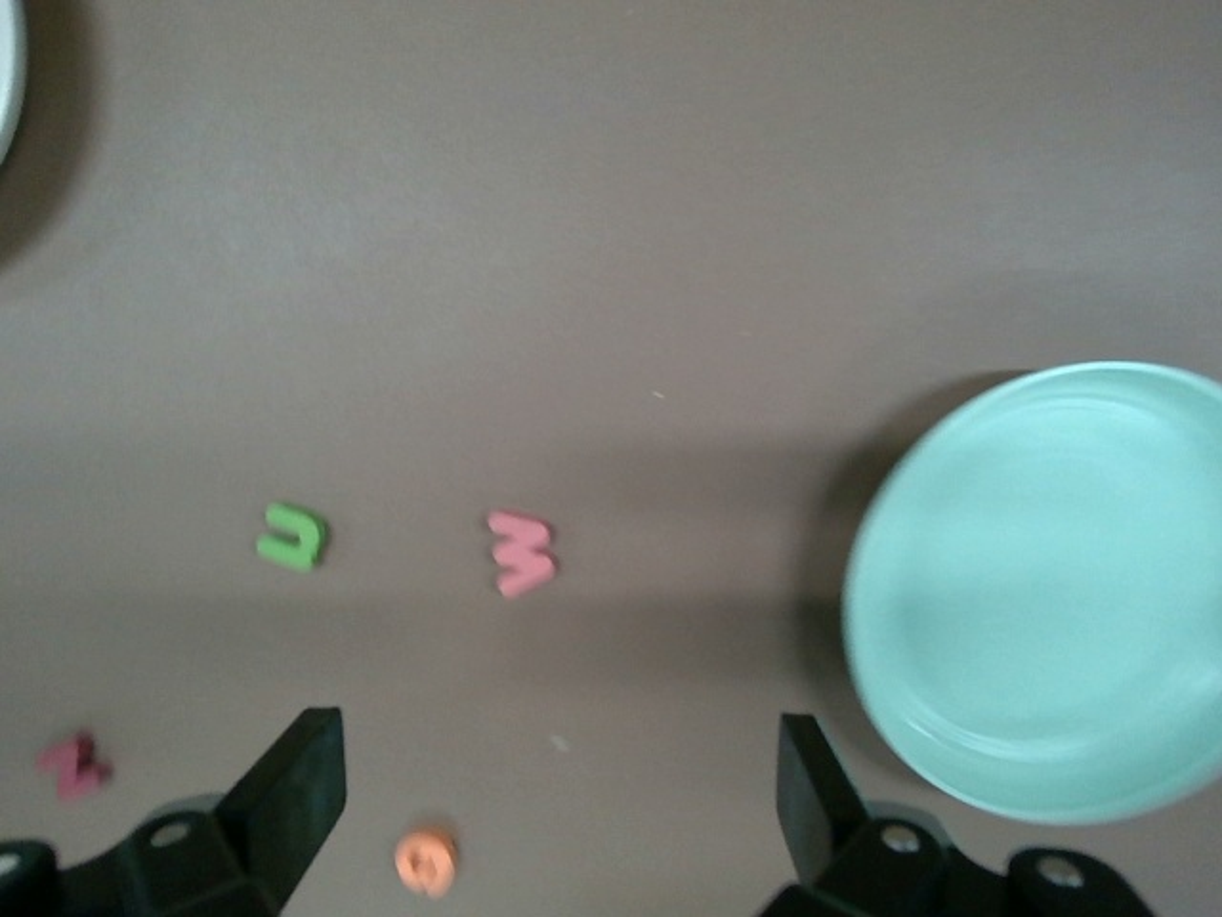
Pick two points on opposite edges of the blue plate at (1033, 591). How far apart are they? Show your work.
Real size ~ 19.2 cm
Edge pixels: (1033, 375), (1033, 820)
Size in the image = 820 - 375 = 445 px
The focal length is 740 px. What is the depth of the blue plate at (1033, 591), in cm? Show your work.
Distance = focal length * real size / size in the image = 740 * 19.2 / 445 = 31.9 cm
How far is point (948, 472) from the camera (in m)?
0.306
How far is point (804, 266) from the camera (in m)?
0.302
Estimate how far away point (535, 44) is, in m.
0.288
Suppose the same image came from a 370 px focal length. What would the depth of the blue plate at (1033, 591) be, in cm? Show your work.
Distance = focal length * real size / size in the image = 370 * 19.2 / 445 = 16.0 cm
